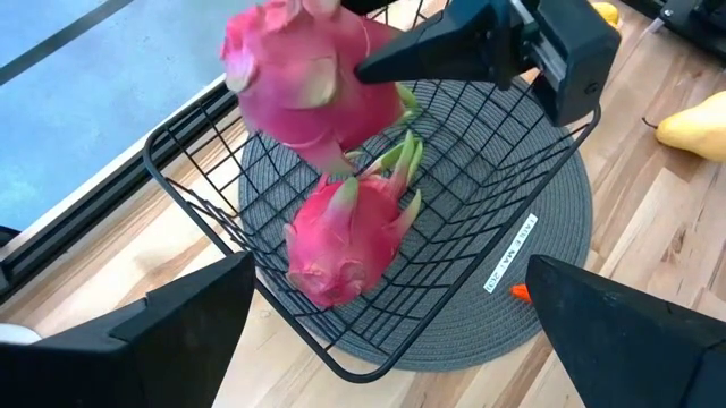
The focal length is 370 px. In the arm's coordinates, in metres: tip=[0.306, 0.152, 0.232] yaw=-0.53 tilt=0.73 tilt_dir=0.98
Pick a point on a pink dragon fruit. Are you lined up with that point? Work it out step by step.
Pink dragon fruit: at (346, 231)
Going straight down, the gripper lands at: (362, 328)
Offset right in the image ≈ -0.016 m
Offset up in the image ≈ 0.063 m
Image right, in the arm's axes = (cos(yaw), sin(yaw)) = (cos(-0.53), sin(-0.53)) = (0.863, -0.506)
Image up, in the arm's axes = (-sin(yaw), cos(yaw)) = (0.506, 0.863)
Move = offset right × image right + offset up × image up = -0.016 × (0.863, -0.506) + 0.063 × (0.506, 0.863) = (0.018, 0.062) m
Goal = tip + move = (0.306, 0.152) + (0.018, 0.062) = (0.324, 0.214) m
Length of the move = √(0.018² + 0.062²) = 0.065 m
Lined up (within 0.02 m)? 0.065 ≥ 0.02, so no
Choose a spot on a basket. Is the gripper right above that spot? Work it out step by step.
Basket: at (467, 232)
Going straight down, the gripper lands at: (362, 328)
Offset right in the image ≈ 0.106 m
Offset up in the image ≈ 0.094 m
Image right, in the arm's axes = (cos(yaw), sin(yaw)) = (cos(-0.53), sin(-0.53)) = (0.863, -0.506)
Image up, in the arm's axes = (-sin(yaw), cos(yaw)) = (0.506, 0.863)
Move = offset right × image right + offset up × image up = 0.106 × (0.863, -0.506) + 0.094 × (0.506, 0.863) = (0.139, 0.027) m
Goal = tip + move = (0.306, 0.152) + (0.139, 0.027) = (0.445, 0.179) m
Length of the move = √(0.139² + 0.027²) = 0.142 m
Lined up (within 0.02 m)? 0.142 ≥ 0.02, so no
